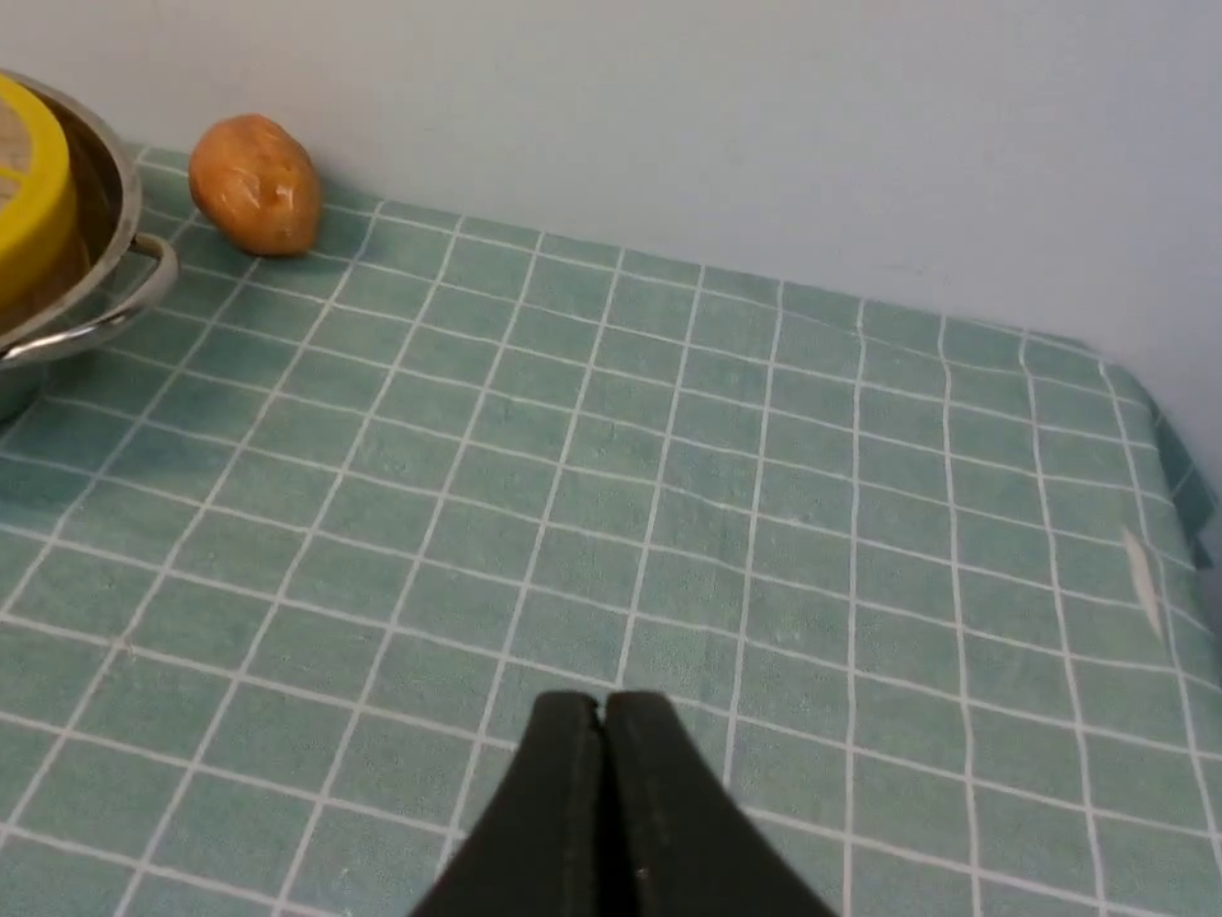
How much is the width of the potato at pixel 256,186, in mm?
81 mm.

